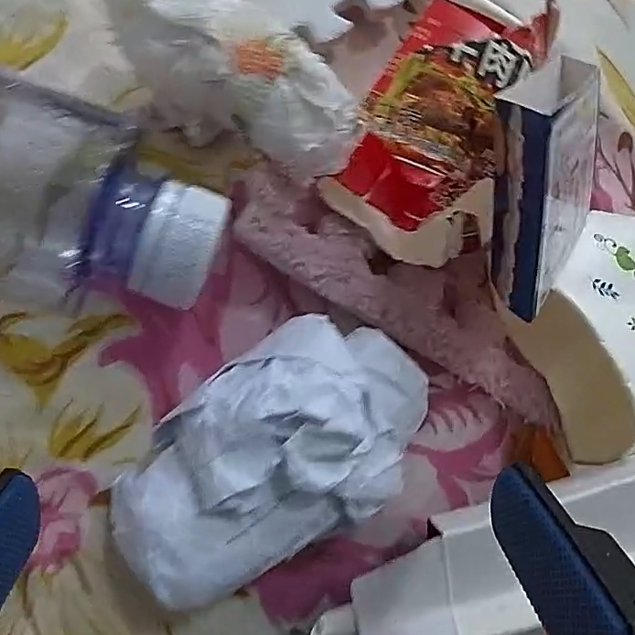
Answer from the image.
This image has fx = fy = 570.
Would the crumpled blue-white paper wad have to shift left in the image to move horizontally toward the red noodle cup located at [425, 134]?
No
A scanner reads this picture one horizontal line at a time, beginning with the top line. Which of the crumpled blue-white paper wad or the red noodle cup located at [425, 134] does it reach first?
The red noodle cup
Between the paper cup located at [617, 336] and the red noodle cup located at [425, 134], which would min() with key set to pixel x return, the red noodle cup located at [425, 134] or the paper cup located at [617, 336]?
The red noodle cup
Reading the scene left to right like a line of text, which comes first, the crumpled blue-white paper wad or the paper cup located at [617, 336]?
The crumpled blue-white paper wad
If you index the photo as a matrix with rows counted from the top, does the crumpled blue-white paper wad sit in a later row than the red noodle cup located at [425, 134]?
Yes
